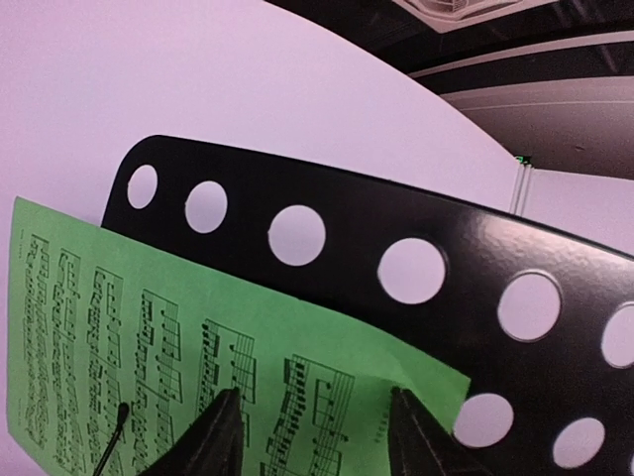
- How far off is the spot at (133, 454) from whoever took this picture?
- roughly 10.3 centimeters
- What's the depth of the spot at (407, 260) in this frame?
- roughly 10.4 centimeters
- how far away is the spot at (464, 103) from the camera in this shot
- roughly 245.4 centimeters
